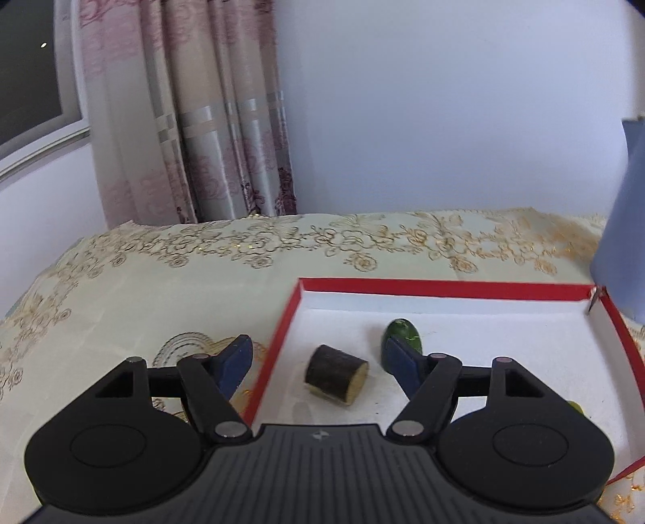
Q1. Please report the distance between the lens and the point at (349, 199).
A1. 1119 millimeters.

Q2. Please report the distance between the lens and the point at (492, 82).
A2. 648 millimeters.

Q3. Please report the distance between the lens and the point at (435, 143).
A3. 854 millimeters.

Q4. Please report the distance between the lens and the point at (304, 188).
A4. 1180 millimeters.

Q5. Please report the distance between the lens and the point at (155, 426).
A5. 56 millimeters.

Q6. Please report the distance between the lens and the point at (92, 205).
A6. 663 millimeters.

